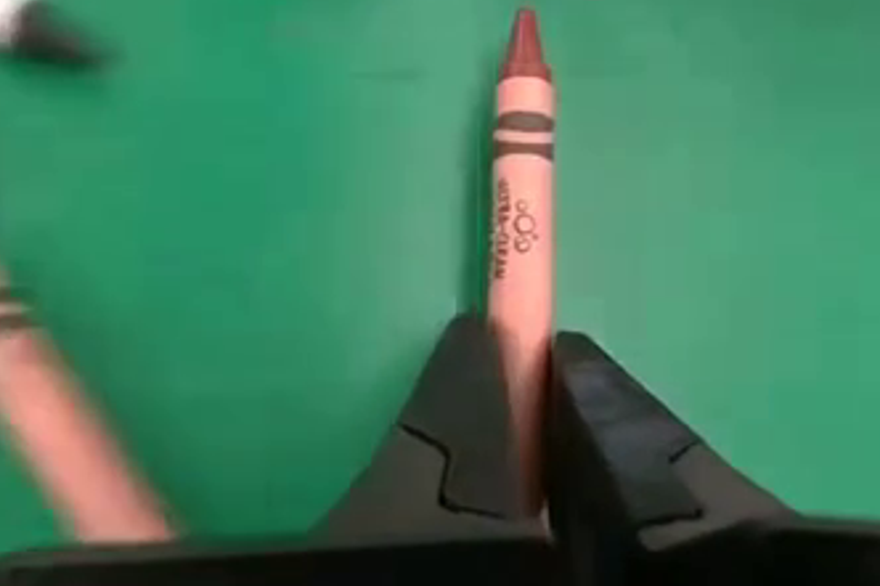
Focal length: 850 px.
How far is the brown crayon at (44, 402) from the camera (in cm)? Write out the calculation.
Real span ≈ 1.1 cm
Edge pixels: (3, 431), (75, 382)
Span in the image = √((75 − 3)² + (431 − 382)²) = 87 px
Distance from the camera = focal length × real span ÷ span in the image = 850 × 1.1 ÷ 87 = 10.7 cm
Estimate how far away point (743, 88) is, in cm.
14.8
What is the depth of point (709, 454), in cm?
7.2
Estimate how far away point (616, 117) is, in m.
0.142
